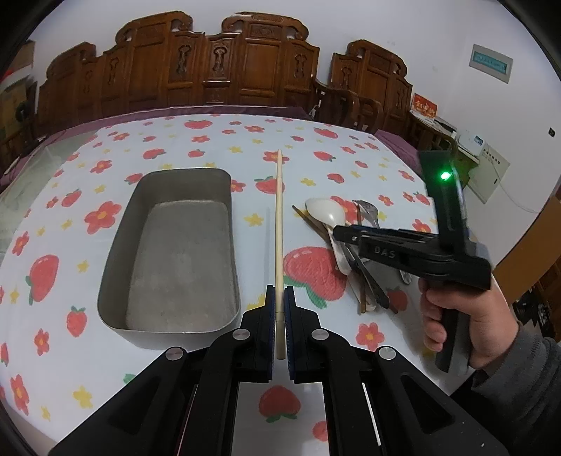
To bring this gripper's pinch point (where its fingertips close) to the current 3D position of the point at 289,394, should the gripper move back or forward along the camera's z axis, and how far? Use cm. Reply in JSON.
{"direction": "forward", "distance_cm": 2.3}

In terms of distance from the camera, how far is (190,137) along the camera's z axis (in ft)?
1.460

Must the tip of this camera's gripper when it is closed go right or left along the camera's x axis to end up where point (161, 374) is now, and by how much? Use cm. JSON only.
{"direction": "left", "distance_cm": 3.4}

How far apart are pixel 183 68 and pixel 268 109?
59.1 centimetres

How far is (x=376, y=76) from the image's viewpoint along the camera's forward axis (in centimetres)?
108.7

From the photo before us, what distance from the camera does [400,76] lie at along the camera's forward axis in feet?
3.559

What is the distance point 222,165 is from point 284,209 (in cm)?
15.7

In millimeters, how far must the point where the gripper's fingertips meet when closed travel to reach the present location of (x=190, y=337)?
76

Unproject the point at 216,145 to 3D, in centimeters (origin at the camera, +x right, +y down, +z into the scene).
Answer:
(-13.9, -20.5, 42.8)

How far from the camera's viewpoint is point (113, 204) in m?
0.263

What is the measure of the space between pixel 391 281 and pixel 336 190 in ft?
0.639

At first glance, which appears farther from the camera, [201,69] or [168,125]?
[201,69]

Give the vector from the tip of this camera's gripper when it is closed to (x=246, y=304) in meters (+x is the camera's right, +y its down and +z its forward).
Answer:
(-0.033, 0.032, 0.078)

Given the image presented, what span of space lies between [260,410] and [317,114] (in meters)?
1.252

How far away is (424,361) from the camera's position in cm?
18.4

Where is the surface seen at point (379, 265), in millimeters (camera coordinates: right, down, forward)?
(137, 37, 275)

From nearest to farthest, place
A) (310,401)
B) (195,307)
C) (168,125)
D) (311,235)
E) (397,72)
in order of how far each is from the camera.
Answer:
(310,401)
(195,307)
(311,235)
(168,125)
(397,72)

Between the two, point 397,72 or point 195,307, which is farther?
point 397,72

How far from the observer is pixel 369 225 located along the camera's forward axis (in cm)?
32.9

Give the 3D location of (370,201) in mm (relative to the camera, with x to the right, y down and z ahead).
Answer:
(171, -70, 380)

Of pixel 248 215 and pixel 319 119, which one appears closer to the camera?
pixel 248 215

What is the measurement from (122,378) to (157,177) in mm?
242

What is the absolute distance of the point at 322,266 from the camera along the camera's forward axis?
0.847 feet

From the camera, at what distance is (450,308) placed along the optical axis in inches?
5.34

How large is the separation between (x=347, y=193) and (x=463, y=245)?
278 mm

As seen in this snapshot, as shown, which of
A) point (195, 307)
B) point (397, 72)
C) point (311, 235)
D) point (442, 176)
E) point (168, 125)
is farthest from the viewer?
point (397, 72)

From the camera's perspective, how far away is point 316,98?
1.055 metres
